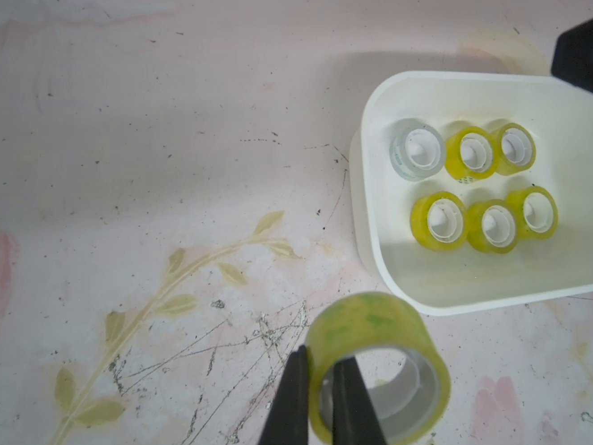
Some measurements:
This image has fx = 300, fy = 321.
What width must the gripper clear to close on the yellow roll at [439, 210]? The yellow roll at [439, 210]: about 49 millimeters.
